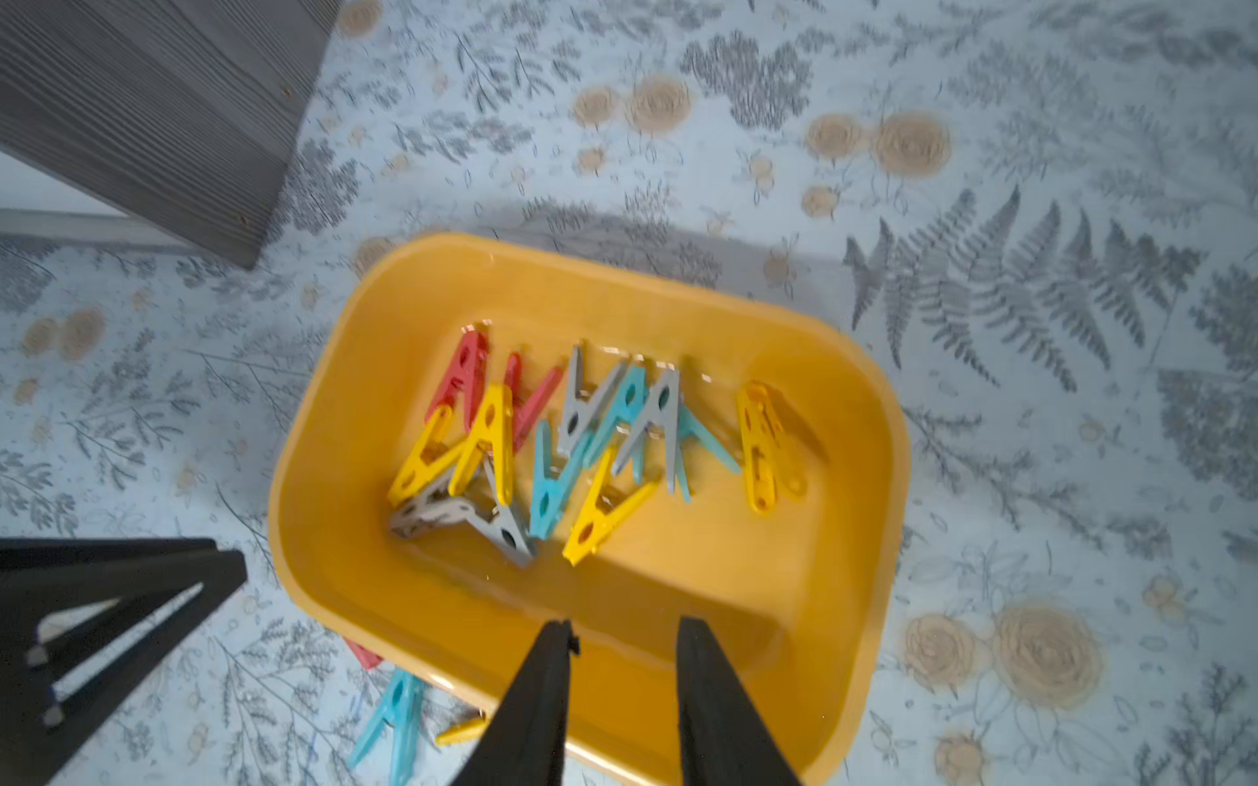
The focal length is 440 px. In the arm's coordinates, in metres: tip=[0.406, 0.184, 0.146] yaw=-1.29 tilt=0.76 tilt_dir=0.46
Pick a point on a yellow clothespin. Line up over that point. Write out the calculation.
Yellow clothespin: at (758, 450)
Spot straight below the gripper: (668, 581)
Error right in the picture: about 0.046 m
Error up in the picture: about 0.059 m
Picture right, in the arm's axes = (cos(yaw), sin(yaw)) = (cos(-1.29), sin(-1.29)) = (0.277, -0.961)
Picture up, in the arm's axes = (-sin(yaw), cos(yaw)) = (0.961, 0.277)
Move = error right * picture right + error up * picture up = 0.046 * (0.277, -0.961) + 0.059 * (0.961, 0.277) = (0.069, -0.028) m
New position = tip + move = (0.406, 0.184) + (0.069, -0.028) = (0.475, 0.156) m
Distance to move = sqrt(0.069^2 + (-0.028)^2) = 0.074 m
Lined up to begin with (within 0.02 m)? 0.074 >= 0.02, so no
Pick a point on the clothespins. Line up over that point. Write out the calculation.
Clothespins: at (545, 450)
Spot straight below the gripper: (668, 581)
Error right in the picture: about -0.064 m
Error up in the picture: about 0.061 m
Picture right, in the arm's axes = (cos(yaw), sin(yaw)) = (cos(-1.29), sin(-1.29)) = (0.277, -0.961)
Picture up, in the arm's axes = (-sin(yaw), cos(yaw)) = (0.961, 0.277)
Move = error right * picture right + error up * picture up = -0.064 * (0.277, -0.961) + 0.061 * (0.961, 0.277) = (0.041, 0.078) m
New position = tip + move = (0.406, 0.184) + (0.041, 0.078) = (0.447, 0.262) m
Distance to move = sqrt(0.041^2 + 0.078^2) = 0.088 m
Lined up to begin with (within 0.02 m)? 0.088 >= 0.02, so no
